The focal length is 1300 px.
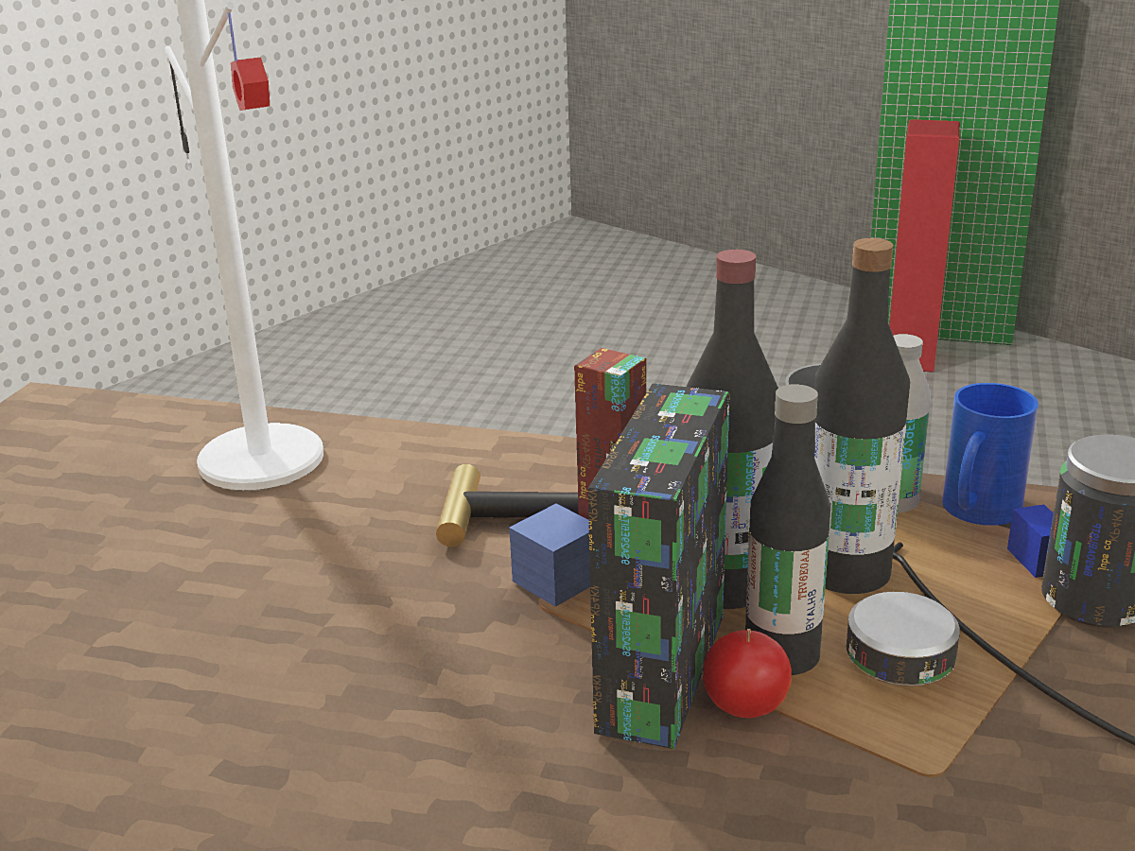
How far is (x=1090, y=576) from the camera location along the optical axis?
104.2 cm

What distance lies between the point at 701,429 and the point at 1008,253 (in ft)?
9.825

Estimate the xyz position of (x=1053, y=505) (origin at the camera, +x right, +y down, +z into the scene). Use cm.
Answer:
(46.2, 7.6, 124.1)

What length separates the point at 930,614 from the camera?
1.028 meters

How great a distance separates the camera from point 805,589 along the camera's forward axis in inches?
38.78

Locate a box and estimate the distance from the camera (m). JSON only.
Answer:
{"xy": [657, 562], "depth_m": 0.879}

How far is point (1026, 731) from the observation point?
95.8cm

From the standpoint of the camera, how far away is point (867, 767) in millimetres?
930

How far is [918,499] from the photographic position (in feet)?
4.074

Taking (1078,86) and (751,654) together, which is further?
(1078,86)

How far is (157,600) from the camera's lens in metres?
1.142

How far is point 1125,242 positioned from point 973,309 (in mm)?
437

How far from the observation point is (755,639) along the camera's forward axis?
96.3 centimetres

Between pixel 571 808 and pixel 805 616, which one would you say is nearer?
pixel 571 808

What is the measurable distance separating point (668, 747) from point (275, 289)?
130.60 inches

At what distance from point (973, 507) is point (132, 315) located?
3.000 meters

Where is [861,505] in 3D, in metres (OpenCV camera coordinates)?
(0.242, 0.066, 1.076)
